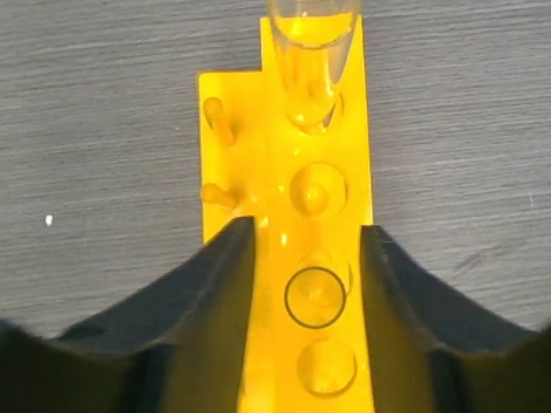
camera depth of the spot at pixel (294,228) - 7.5 in
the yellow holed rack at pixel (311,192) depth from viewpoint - 7.5 in
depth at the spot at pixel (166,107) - 11.4 in
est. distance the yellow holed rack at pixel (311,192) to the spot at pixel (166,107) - 5.1 in
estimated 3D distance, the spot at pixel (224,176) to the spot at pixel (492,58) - 6.3 in
